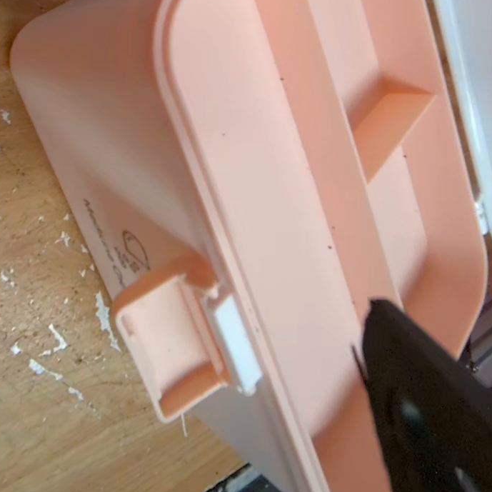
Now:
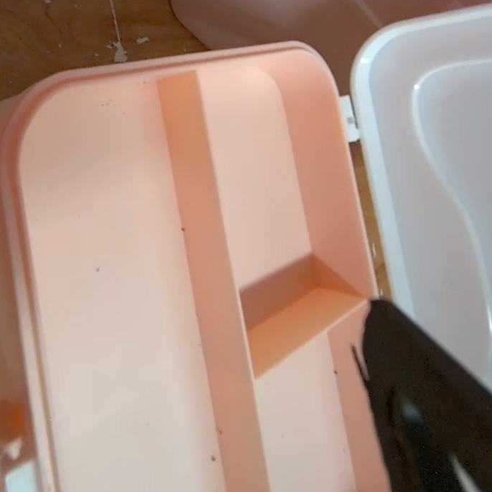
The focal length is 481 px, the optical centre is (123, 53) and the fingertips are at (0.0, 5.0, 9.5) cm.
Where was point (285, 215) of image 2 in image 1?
[358, 39]
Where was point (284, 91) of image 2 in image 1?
out of view
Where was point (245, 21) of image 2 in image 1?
out of view
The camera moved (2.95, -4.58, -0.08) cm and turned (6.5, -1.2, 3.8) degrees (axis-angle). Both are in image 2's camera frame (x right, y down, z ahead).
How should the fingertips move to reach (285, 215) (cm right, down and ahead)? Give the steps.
Same point in image 1: (358, 39)
Lens distortion: small, but non-square pixels can throw off triangulation
Depth by eye ≈ 21.6 cm
Right of the camera ≈ 7.3 cm
Down from the camera ≈ 6.8 cm
Offset = (right, down, depth) − fingertips = (7.3, 6.8, 21.6) − (0.0, 5.0, 9.5) = (7.3, 1.8, 12.1) cm
Is that point where the fingertips would close? no
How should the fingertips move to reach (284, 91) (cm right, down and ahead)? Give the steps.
Same point in image 1: out of view, so can't triangulate
Depth by eye ≈ 22.3 cm
Right of the camera = (x − centre x) × depth / focal length = (284 − 123) × 22.3 / 481 = 7.5 cm
Down from the camera = (y − centre y) × depth / focal length = (91 − 53) × 22.3 / 481 = 1.8 cm
Offset = (right, down, depth) − fingertips = (7.5, 1.8, 22.3) − (0.0, 5.0, 9.5) = (7.5, -3.2, 12.8) cm
Is that point where the fingertips would close? no
